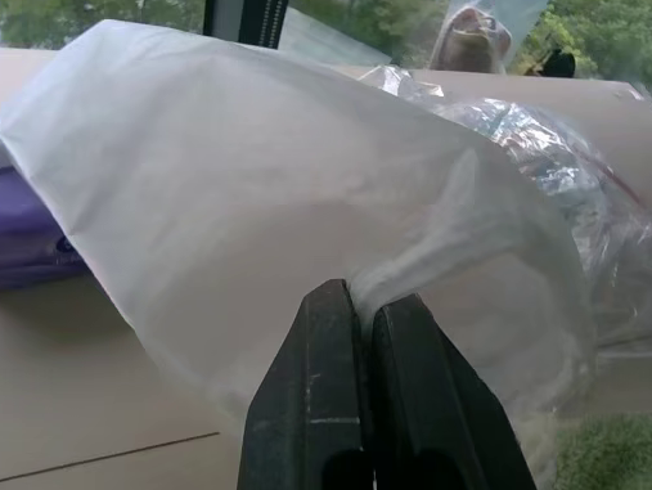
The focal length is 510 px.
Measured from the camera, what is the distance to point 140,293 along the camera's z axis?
4.69 inches

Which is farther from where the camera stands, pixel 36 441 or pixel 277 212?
pixel 36 441

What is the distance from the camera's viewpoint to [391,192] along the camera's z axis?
110 millimetres

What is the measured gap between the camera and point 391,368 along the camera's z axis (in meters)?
0.07

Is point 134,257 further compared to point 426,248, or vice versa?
point 134,257

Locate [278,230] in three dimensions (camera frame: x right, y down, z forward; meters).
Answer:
(-0.011, -0.003, 0.119)

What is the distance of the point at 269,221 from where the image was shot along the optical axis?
120 mm

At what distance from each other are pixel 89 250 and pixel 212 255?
0.04 m

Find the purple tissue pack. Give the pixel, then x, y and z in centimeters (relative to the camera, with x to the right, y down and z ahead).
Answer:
(9, 229), at (-15.6, -0.8, 24.5)

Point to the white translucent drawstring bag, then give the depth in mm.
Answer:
(271,202), 123 mm

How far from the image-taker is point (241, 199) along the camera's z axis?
0.409ft

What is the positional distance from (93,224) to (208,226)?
0.121 ft

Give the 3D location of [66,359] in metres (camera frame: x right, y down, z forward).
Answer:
(-0.136, 0.060, 0.259)

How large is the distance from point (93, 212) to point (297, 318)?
0.09 meters

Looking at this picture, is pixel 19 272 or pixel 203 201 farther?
pixel 19 272

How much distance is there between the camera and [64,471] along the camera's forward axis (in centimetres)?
22.8

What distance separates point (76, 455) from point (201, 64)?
0.20 m

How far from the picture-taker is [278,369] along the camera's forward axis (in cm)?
6.9

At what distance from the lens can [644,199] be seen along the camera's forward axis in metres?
0.46
